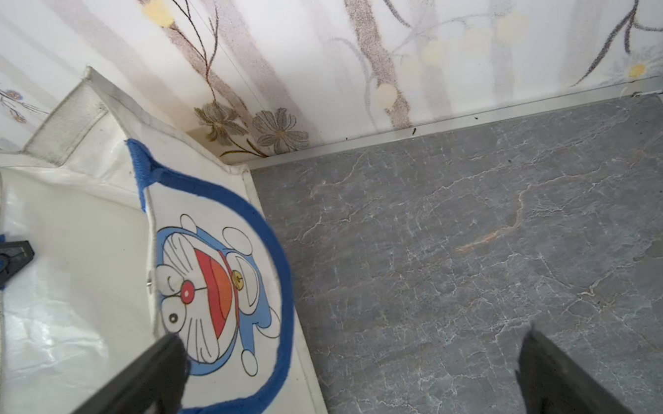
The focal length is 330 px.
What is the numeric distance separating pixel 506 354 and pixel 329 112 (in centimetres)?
38.6

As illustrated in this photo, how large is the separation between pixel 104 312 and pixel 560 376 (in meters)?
0.33

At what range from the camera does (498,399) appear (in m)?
0.34

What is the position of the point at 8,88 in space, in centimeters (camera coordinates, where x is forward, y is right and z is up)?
(56.5, -54.1, 18.8)

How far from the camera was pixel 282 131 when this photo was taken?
0.58m

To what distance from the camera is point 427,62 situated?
448 millimetres

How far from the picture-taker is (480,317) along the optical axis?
37.2cm

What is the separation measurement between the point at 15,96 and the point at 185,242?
1.939ft

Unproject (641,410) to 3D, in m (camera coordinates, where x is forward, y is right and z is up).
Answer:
(0.294, 0.265, -0.161)

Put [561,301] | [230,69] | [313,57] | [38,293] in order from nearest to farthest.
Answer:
1. [38,293]
2. [561,301]
3. [313,57]
4. [230,69]

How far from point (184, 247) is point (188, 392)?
82 mm

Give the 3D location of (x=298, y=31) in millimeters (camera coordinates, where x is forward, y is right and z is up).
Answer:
(430, -44, 221)

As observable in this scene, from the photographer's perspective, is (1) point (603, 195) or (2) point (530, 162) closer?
(1) point (603, 195)

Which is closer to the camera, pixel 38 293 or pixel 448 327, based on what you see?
pixel 38 293

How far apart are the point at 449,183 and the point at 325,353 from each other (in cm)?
25.8

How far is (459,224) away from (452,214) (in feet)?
0.05

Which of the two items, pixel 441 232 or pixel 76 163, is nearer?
pixel 76 163

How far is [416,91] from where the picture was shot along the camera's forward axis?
1.604ft

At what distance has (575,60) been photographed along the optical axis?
1.392ft

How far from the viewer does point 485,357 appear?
35.5cm

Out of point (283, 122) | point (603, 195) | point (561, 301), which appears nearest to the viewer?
point (561, 301)

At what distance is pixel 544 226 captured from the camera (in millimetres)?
384

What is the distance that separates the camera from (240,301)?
26.9 cm
